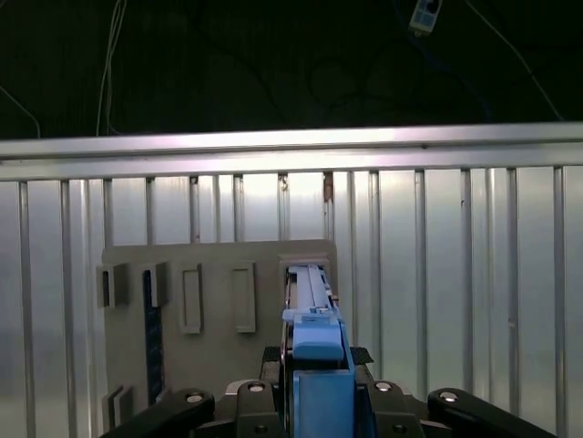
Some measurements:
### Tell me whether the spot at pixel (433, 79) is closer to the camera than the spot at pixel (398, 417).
no

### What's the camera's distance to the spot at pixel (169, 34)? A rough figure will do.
About 117 cm.

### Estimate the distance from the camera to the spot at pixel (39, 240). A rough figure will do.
Close to 33 cm.

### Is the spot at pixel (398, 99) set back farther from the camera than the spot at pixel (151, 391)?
yes

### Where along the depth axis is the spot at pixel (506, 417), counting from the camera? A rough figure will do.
The spot at pixel (506, 417) sits about 10 cm away.

